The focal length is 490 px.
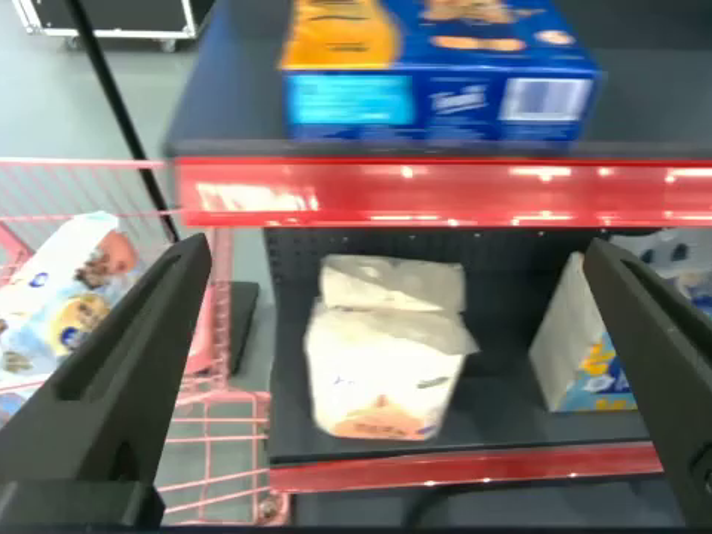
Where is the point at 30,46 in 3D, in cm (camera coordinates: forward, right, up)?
(239.3, -157.6, 106.7)

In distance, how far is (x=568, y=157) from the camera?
0.273m

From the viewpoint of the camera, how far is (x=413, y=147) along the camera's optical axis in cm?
27.0

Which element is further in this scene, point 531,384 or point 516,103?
point 531,384

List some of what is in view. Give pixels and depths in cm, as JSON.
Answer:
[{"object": "soft white pack", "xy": [39, 321], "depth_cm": 52.4}]

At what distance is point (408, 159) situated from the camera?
27.2 centimetres

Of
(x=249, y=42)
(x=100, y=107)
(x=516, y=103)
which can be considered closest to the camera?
(x=516, y=103)

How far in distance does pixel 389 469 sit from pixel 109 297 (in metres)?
0.394

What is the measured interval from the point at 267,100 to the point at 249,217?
84mm

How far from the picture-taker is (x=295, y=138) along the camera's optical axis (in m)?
0.270

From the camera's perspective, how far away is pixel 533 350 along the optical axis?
0.663 metres

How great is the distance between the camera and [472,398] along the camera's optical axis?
630 mm

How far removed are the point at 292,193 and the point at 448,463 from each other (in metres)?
0.438

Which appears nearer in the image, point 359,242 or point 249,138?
point 249,138

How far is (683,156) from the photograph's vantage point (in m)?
0.280

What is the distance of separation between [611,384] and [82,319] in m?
0.617

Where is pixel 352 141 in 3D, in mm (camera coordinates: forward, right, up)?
(270, -2, 69)

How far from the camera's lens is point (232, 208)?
0.914ft
